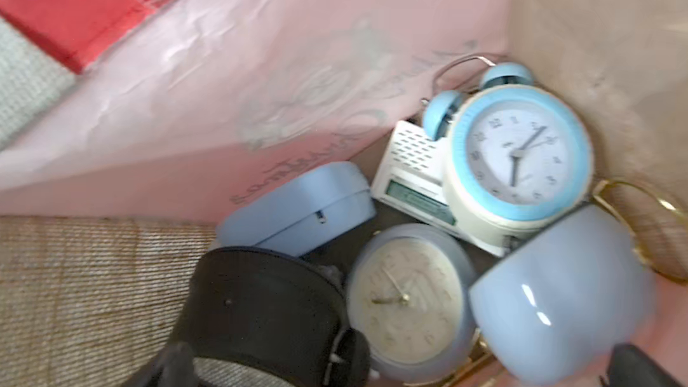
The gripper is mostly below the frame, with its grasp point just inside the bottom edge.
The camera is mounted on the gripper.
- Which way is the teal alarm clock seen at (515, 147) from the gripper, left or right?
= right
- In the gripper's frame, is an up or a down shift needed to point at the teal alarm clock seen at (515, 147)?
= down
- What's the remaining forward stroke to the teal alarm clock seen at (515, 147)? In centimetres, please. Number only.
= 15.0
